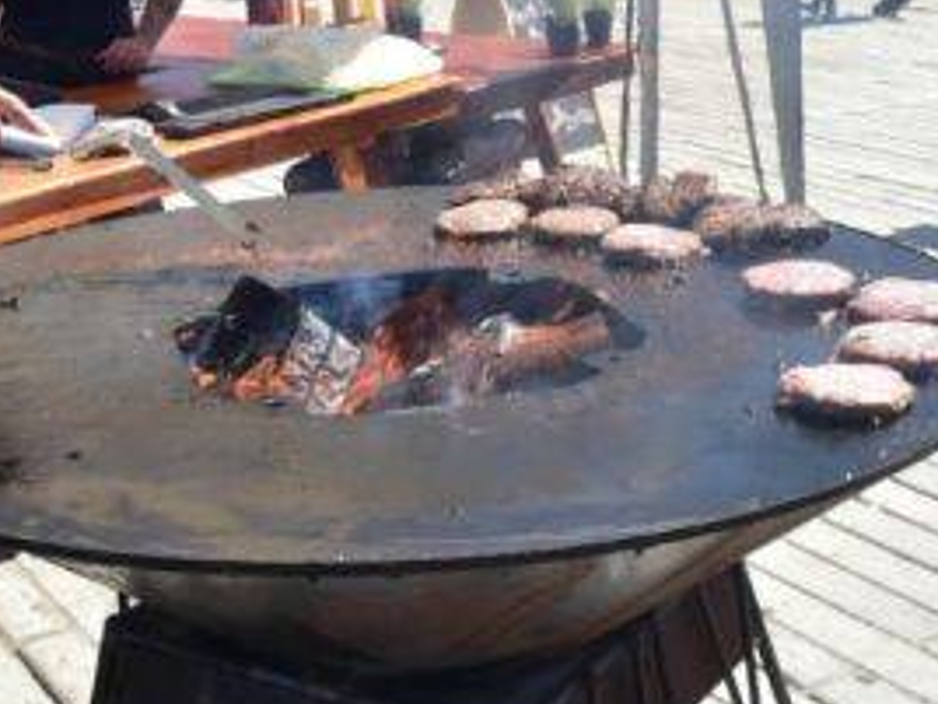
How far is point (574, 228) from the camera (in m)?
2.94
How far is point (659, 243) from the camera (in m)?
2.80
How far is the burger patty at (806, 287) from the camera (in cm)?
252.7
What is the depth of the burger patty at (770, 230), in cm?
283.1
